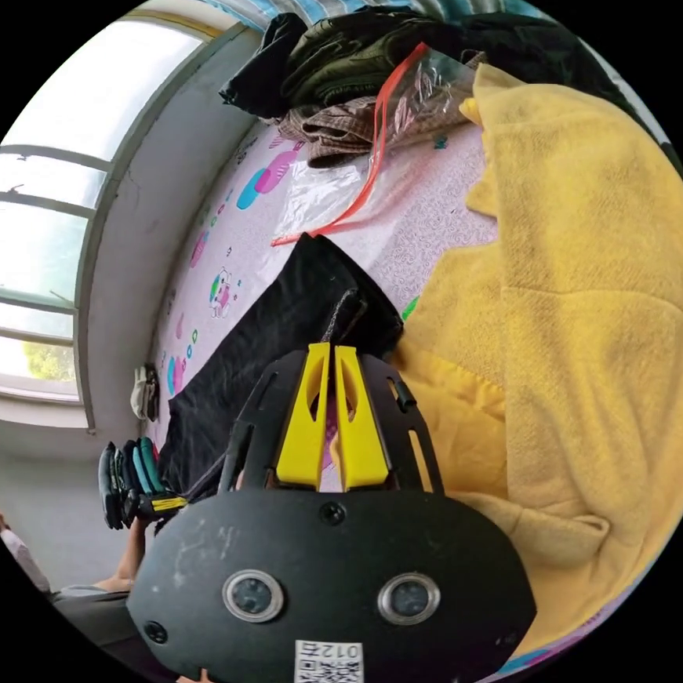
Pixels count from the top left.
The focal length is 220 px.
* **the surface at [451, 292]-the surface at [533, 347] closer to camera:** the surface at [533, 347]
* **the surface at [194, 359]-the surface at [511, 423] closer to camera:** the surface at [511, 423]
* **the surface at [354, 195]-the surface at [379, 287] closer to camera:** the surface at [379, 287]
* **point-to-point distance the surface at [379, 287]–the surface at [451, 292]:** 0.10 m
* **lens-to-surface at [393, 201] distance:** 0.30 m
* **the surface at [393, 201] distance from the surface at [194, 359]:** 0.73 m
